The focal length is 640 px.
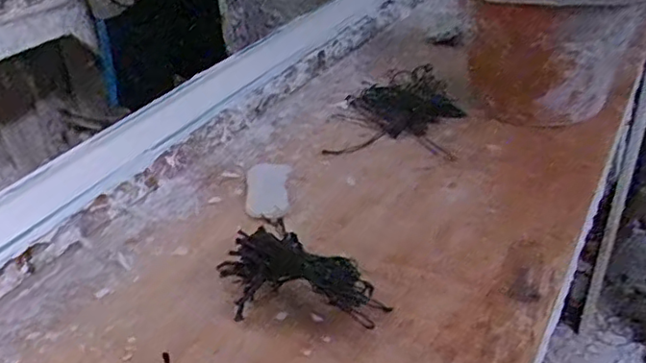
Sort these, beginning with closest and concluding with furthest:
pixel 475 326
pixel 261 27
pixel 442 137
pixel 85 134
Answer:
pixel 475 326 → pixel 442 137 → pixel 261 27 → pixel 85 134

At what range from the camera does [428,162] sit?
33.06 inches

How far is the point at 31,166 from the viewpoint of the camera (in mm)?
2500

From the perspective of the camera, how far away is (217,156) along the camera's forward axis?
86.8 centimetres

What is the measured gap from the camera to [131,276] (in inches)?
26.14

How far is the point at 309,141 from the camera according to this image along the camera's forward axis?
894 mm

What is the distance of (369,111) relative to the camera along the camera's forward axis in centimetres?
95.4

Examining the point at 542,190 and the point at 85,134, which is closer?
the point at 542,190

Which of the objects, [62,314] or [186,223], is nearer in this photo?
[62,314]

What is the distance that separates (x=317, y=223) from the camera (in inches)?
28.23

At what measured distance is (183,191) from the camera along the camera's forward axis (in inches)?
31.28

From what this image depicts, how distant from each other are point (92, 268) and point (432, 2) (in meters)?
0.976

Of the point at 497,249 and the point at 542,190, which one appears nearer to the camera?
the point at 497,249

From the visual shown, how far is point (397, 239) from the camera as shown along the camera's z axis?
2.334ft

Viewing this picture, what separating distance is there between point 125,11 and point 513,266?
4.122ft

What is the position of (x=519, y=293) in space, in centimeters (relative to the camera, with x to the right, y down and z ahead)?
(19.1, 10.9, 61.8)

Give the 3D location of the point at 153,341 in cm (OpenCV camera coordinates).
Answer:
(-15.4, 14.5, 57.8)

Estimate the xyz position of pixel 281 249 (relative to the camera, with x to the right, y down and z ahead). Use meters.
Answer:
(-0.040, 0.065, 0.610)

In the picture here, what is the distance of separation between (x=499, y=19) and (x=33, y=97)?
6.496 ft

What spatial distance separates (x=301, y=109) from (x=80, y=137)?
1.777 m

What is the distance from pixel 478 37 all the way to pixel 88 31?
1.084 metres

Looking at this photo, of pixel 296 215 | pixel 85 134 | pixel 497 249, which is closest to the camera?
pixel 497 249

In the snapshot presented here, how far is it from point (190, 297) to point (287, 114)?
0.407 meters
